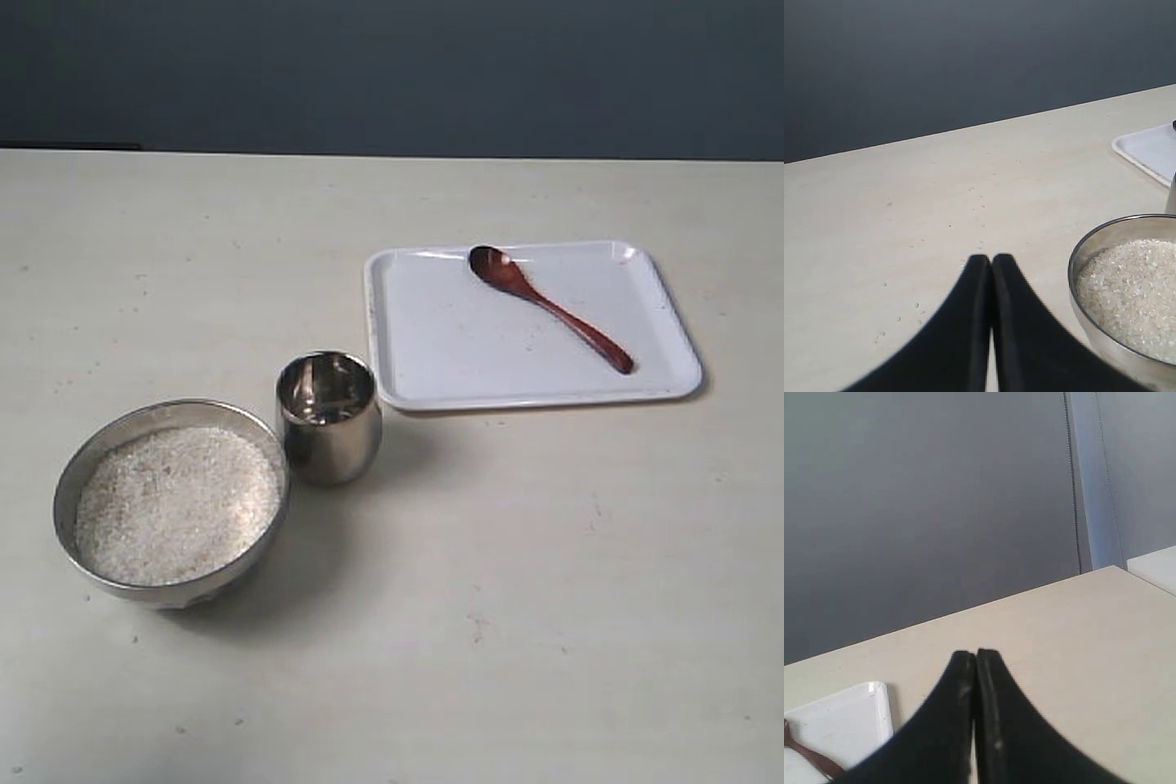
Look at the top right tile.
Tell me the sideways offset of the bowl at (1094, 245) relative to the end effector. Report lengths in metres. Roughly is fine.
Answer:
0.08m to the right.
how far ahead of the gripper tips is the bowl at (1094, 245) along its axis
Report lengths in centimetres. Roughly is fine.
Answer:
17cm.
